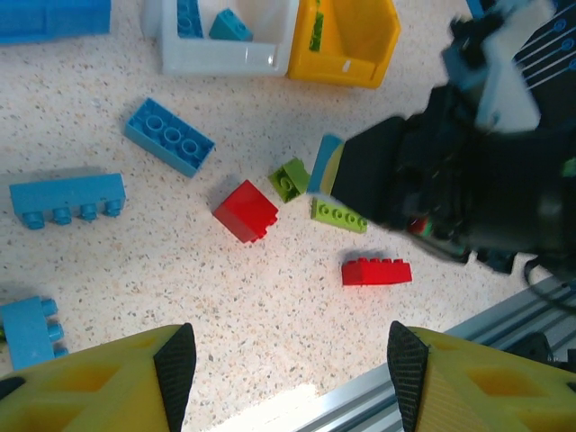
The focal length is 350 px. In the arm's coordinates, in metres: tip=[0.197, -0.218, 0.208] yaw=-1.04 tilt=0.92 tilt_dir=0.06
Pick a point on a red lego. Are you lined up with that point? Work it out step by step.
Red lego: pixel (247, 211)
Going straight down, the gripper lands at: (158, 334)
Error right in the picture ≈ 0.052 m
Error up in the picture ≈ 0.095 m
Picture right, in the arm's axes = (cos(yaw), sin(yaw)) = (cos(-1.04), sin(-1.04)) = (0.506, -0.862)
Picture up, in the arm's axes = (-sin(yaw), cos(yaw)) = (0.862, 0.506)
Move = error right * picture right + error up * picture up = 0.052 * (0.506, -0.862) + 0.095 * (0.862, 0.506) = (0.108, 0.003) m
New position = tip + move = (0.197, -0.218) + (0.108, 0.003) = (0.305, -0.215) m
Distance to move = sqrt(0.108^2 + 0.003^2) = 0.108 m
Lined up (within 0.02 m)? 0.108 >= 0.02, so no
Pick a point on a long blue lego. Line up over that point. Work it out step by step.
Long blue lego: pixel (32, 337)
Going straight down, the gripper lands at: (158, 334)
Error right in the picture ≈ -0.074 m
Error up in the picture ≈ -0.002 m
Picture right, in the arm's axes = (cos(yaw), sin(yaw)) = (cos(-1.04), sin(-1.04)) = (0.506, -0.862)
Picture up, in the arm's axes = (-sin(yaw), cos(yaw)) = (0.862, 0.506)
Move = error right * picture right + error up * picture up = -0.074 * (0.506, -0.862) + (-0.002) * (0.862, 0.506) = (-0.039, 0.063) m
New position = tip + move = (0.197, -0.218) + (-0.039, 0.063) = (0.158, -0.155) m
Distance to move = sqrt((-0.039)^2 + 0.063^2) = 0.074 m
Lined up before the move (within 0.02 m)? 0.074 >= 0.02, so no
